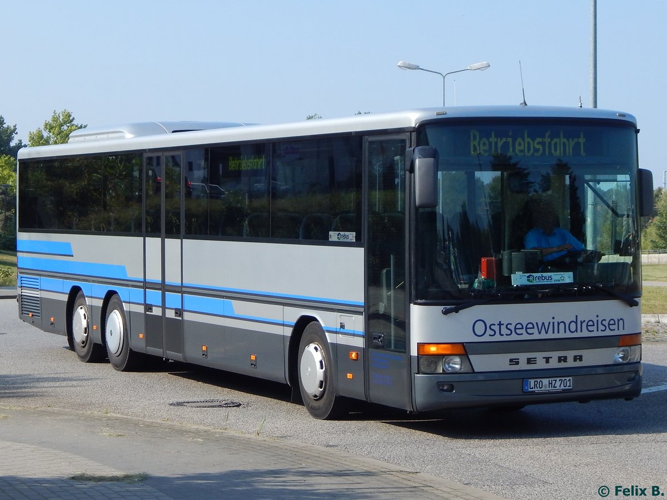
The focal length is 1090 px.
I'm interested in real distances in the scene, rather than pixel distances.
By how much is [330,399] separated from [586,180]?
337cm

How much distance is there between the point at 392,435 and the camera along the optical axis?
10.3 meters

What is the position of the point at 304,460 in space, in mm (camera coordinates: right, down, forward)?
(-230, 1661, 8555)

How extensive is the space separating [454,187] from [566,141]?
1.28 meters

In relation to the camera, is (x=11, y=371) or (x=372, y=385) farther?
(x=11, y=371)

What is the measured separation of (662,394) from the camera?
42.2 feet

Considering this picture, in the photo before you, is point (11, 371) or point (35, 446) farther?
point (11, 371)

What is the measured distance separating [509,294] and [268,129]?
12.2 feet

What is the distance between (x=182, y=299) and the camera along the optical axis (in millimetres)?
13867

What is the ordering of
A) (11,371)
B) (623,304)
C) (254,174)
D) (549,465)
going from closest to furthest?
(549,465), (623,304), (254,174), (11,371)

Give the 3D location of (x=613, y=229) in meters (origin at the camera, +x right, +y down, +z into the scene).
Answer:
(2.67, -0.19, 10.38)

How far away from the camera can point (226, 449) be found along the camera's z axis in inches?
356

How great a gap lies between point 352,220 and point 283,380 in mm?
2219

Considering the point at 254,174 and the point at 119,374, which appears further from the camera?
the point at 119,374

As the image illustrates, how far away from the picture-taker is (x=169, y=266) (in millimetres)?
14117

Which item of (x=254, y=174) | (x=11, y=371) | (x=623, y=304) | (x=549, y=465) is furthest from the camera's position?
(x=11, y=371)

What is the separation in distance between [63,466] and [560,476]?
374 centimetres

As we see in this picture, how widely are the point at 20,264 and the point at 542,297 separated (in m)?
11.1

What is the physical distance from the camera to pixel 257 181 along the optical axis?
1234 centimetres

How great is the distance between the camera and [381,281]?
33.8 feet

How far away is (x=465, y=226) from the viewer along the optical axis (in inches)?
387

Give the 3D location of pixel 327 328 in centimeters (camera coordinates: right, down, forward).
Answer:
(-7, 81, 1113)

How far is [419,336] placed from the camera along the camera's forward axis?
9805 mm
